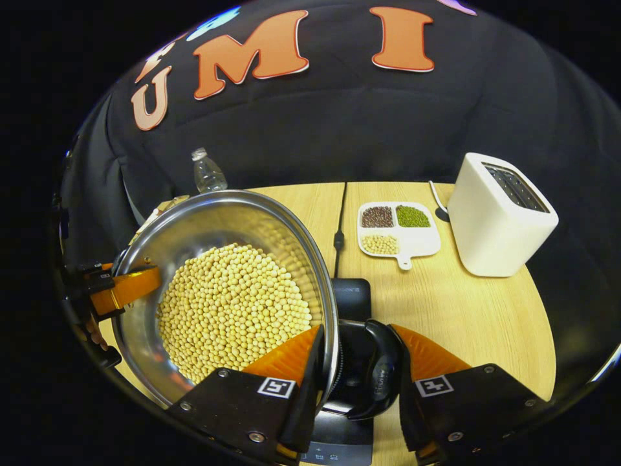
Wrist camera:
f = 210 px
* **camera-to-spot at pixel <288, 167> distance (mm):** 622
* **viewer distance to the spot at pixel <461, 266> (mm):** 289
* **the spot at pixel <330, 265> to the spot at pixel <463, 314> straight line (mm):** 241
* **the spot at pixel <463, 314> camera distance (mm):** 226
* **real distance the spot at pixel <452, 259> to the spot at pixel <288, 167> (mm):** 532
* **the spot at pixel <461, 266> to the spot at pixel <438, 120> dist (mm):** 428
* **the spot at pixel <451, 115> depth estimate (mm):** 370
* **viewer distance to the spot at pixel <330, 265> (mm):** 362
